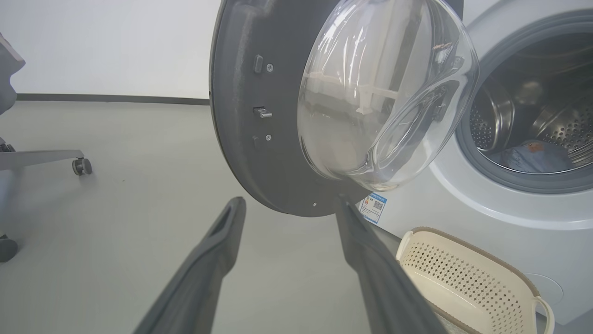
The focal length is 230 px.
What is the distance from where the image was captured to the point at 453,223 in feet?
1.85

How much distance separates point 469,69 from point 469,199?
1.204 ft

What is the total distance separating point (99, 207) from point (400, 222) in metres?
0.93

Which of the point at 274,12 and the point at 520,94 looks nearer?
the point at 274,12

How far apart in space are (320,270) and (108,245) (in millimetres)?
573

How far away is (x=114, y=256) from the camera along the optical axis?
560 millimetres

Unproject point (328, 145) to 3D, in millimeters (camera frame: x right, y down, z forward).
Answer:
(39, -20, 283)

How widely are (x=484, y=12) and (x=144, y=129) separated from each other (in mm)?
1391

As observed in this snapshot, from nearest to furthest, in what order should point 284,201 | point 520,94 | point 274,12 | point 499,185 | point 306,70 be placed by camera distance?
point 274,12 < point 306,70 < point 284,201 < point 499,185 < point 520,94

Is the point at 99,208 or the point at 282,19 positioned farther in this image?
the point at 99,208

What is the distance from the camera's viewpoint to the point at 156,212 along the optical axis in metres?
0.71

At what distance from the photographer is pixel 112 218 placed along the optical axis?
2.182 feet

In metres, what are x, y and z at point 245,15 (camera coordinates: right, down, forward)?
(-0.043, -0.124, 0.187)

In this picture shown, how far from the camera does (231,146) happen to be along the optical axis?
9.34 inches

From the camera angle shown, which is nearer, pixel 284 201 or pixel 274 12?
pixel 274 12

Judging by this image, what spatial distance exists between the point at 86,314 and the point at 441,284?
32.80 inches

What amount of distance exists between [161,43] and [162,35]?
0.143 feet

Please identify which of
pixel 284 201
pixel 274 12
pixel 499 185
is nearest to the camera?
pixel 274 12

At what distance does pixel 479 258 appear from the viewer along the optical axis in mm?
523

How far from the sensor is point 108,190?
2.508 ft

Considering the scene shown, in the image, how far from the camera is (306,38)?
227mm

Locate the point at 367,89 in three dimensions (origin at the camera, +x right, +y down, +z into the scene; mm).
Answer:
(79, -81, 251)

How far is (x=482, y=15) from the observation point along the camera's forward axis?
0.39 m
